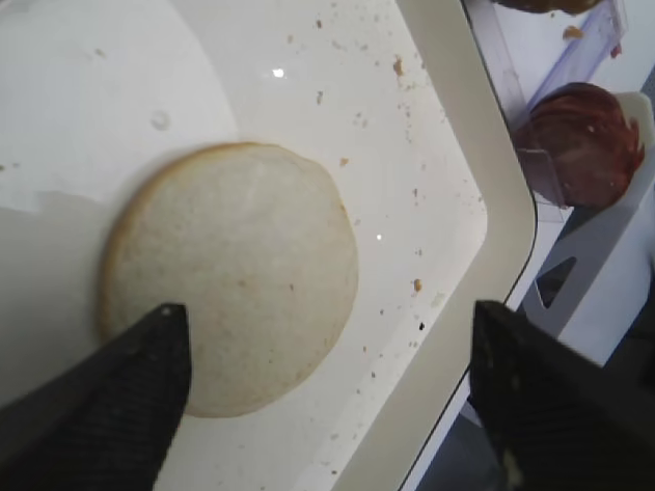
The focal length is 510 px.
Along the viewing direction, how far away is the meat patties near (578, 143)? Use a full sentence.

From the viewpoint of this photo, the meat patties near (578, 143) is 24.9 cm away.

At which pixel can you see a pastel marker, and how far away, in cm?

No pastel marker in view, so I can't say.

